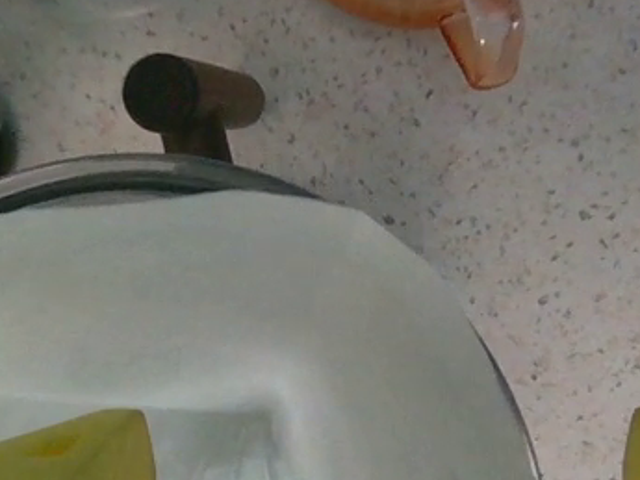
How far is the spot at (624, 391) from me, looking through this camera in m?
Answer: 0.259 metres
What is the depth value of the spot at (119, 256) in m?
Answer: 0.092 metres
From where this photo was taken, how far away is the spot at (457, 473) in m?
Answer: 0.086 metres
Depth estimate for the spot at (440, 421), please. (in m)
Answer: 0.087 metres
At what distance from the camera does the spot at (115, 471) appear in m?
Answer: 0.087 metres
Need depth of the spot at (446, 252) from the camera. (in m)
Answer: 0.262 metres
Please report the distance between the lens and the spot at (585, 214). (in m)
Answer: 0.257 metres
